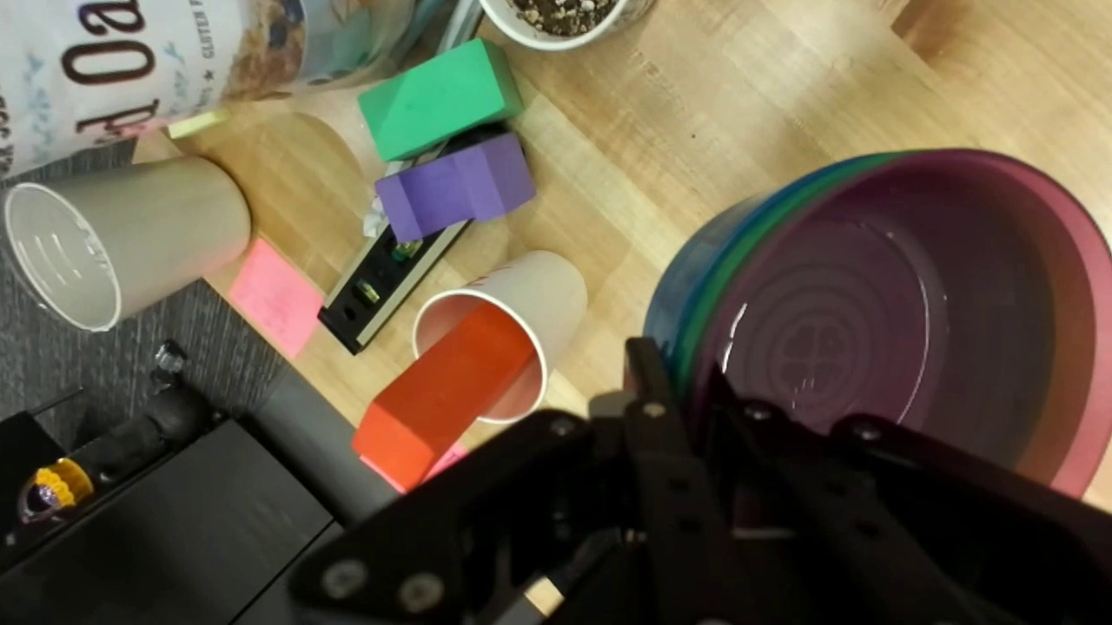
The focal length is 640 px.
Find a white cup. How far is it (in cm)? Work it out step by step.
Position in the image: (122, 233)
Endpoints: (118, 169), (141, 309)
Size in the image = sqrt((141 - 118)**2 + (309 - 169)**2) = 142 px
Real size ~ 9.3 cm
Distance from the camera = focal length * real size / size in the image = 640 * 9.3 / 142 = 41.9 cm
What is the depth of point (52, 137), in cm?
18.4
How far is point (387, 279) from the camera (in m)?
0.44
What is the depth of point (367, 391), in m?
0.53
